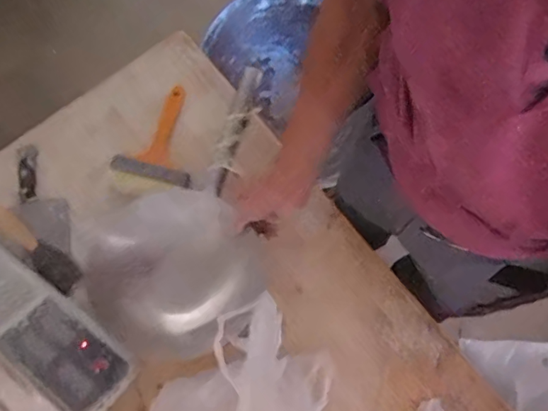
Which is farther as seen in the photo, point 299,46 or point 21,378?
point 299,46

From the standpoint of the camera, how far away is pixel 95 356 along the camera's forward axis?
67.0 centimetres

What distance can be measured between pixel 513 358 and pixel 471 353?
118 millimetres

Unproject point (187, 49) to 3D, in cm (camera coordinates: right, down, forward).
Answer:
(-15.3, -27.7, 83.6)

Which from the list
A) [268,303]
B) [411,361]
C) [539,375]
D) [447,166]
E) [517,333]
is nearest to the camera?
[447,166]

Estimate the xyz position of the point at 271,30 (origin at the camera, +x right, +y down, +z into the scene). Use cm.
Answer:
(-0.6, -43.2, 115.9)

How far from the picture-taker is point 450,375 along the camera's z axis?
2.360ft

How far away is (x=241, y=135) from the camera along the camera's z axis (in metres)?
0.709

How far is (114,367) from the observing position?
2.191 feet

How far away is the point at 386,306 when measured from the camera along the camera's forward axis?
0.765 metres

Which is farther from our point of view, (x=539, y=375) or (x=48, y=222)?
(x=539, y=375)

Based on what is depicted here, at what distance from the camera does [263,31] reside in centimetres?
114.8

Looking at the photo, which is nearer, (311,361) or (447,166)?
(447,166)

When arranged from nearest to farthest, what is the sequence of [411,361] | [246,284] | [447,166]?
[447,166] → [246,284] → [411,361]

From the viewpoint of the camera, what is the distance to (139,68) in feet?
2.669

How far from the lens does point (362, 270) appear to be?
779mm

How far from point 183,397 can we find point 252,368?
11.0 centimetres

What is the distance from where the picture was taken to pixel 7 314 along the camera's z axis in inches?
26.12

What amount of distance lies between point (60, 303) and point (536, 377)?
112.9 centimetres

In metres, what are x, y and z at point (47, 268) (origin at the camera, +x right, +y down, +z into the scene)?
(-0.348, 0.097, 0.720)

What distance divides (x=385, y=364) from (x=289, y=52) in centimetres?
81.7

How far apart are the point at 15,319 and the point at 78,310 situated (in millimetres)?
83

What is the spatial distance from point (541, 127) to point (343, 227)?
511 mm
